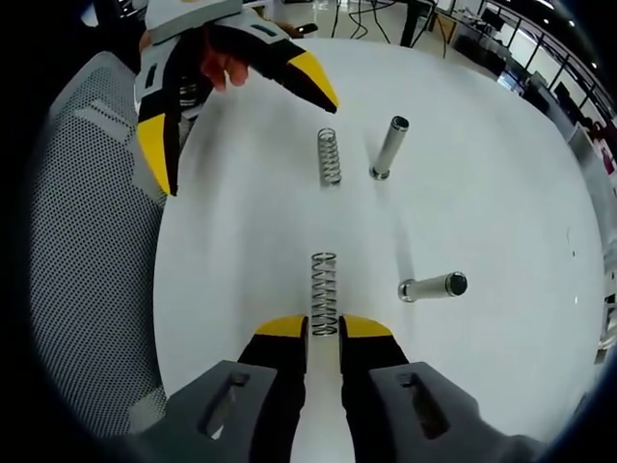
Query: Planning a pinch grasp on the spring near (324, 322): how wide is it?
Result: 1.6 centimeters.
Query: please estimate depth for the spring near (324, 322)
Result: 11.9 centimeters.
